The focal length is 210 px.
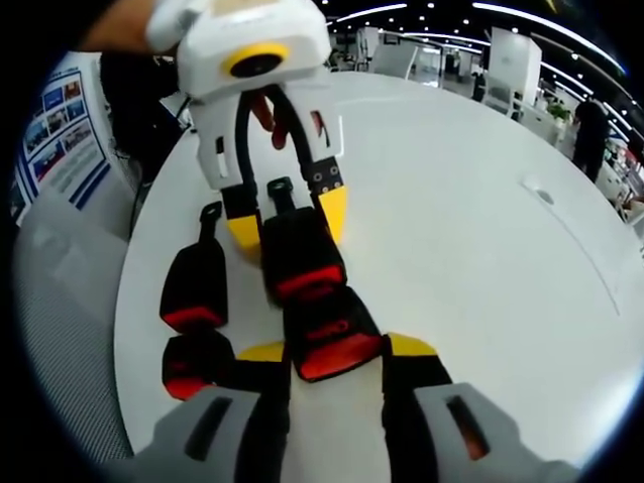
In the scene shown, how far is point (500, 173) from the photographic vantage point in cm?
23.0

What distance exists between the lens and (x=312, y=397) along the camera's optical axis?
103 mm

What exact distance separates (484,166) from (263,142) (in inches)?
14.55

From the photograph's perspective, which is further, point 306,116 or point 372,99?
point 372,99

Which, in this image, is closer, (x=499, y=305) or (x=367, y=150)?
(x=499, y=305)

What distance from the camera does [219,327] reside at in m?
0.136

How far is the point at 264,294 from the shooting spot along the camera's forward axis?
153mm

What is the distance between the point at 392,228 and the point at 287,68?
150mm

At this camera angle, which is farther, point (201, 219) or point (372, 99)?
point (372, 99)

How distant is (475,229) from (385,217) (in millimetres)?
95

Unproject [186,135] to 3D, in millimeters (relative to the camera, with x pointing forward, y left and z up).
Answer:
(537, 454, 352)

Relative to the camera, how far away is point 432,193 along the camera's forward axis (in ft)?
0.682

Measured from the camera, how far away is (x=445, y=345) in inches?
4.40

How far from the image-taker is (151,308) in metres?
0.152

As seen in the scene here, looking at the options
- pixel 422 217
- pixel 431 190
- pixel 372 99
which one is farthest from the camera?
pixel 372 99

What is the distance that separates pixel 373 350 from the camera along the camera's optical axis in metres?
0.102

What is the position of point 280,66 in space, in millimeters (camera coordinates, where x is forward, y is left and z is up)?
(84, 24, 94)

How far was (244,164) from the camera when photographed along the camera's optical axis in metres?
0.130

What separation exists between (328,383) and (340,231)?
113 mm

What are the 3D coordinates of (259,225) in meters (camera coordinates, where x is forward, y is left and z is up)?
(0.152, 0.046, 0.012)

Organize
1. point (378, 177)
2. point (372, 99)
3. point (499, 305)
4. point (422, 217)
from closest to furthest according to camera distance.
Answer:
point (499, 305) → point (422, 217) → point (378, 177) → point (372, 99)

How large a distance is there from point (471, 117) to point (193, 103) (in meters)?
0.661

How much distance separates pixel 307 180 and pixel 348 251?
0.065 m
